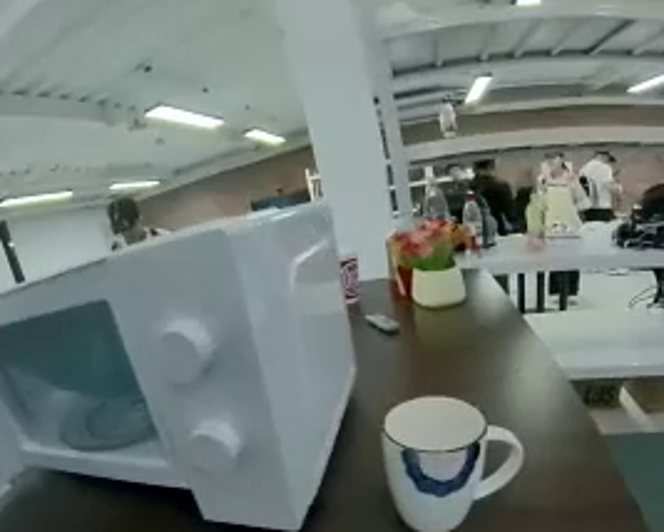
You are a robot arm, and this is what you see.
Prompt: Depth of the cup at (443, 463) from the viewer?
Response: Around 22.0 centimeters.

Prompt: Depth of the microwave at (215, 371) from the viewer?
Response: Around 21.8 centimeters.

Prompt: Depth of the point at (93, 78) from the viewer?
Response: Around 276.6 centimeters.

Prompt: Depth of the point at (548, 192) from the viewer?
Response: Around 362.5 centimeters.

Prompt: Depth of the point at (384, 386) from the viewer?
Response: Around 49.3 centimeters.

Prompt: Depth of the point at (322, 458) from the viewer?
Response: Around 30.4 centimeters.

